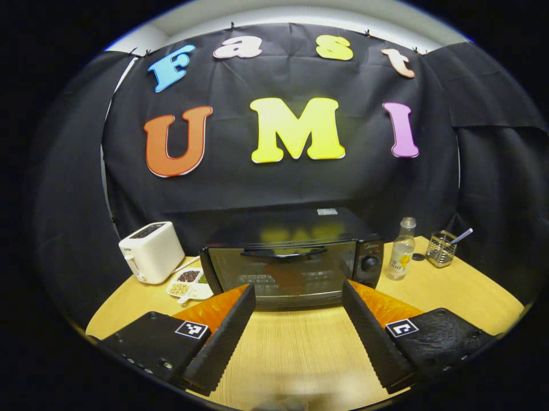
1. Where in the image do you see the shut oven, and how far from the camera (in cm)?
<290, 262>, 28.7 cm
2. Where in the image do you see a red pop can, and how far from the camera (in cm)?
no red pop can in this image
